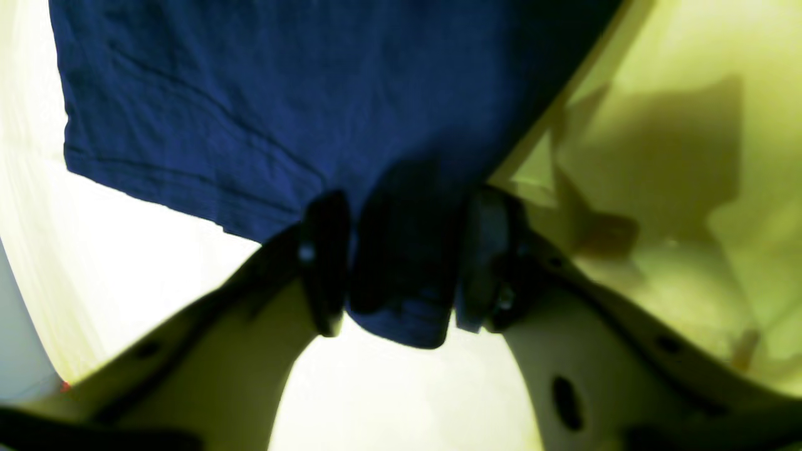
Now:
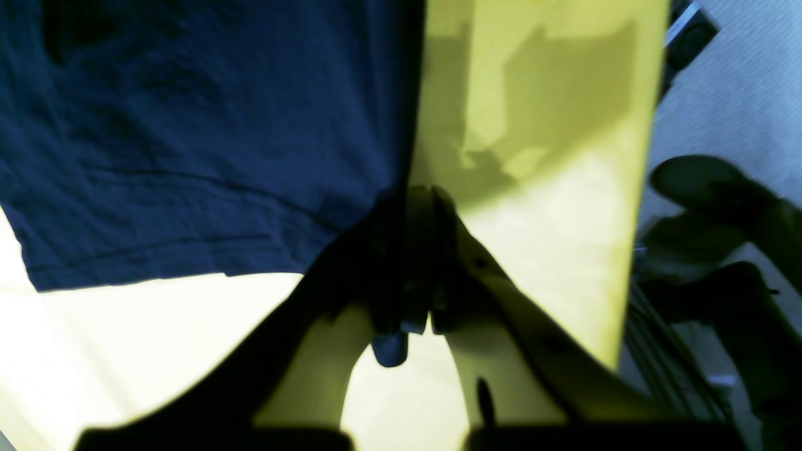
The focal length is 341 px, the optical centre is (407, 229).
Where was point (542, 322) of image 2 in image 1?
on the gripper
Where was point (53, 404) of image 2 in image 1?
[142, 318]
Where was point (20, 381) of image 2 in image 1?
[123, 282]
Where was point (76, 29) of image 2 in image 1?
out of view
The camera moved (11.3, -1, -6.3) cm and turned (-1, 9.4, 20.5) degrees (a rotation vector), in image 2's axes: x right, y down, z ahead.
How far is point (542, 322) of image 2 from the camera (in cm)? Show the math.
In image 1: it moves with the camera, so can't triangulate
Estimated depth ≈ 6.7 cm
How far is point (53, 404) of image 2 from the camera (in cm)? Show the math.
In image 1: (142, 318)
Lens distortion: too large to triangulate
Estimated depth ≈ 34.8 cm
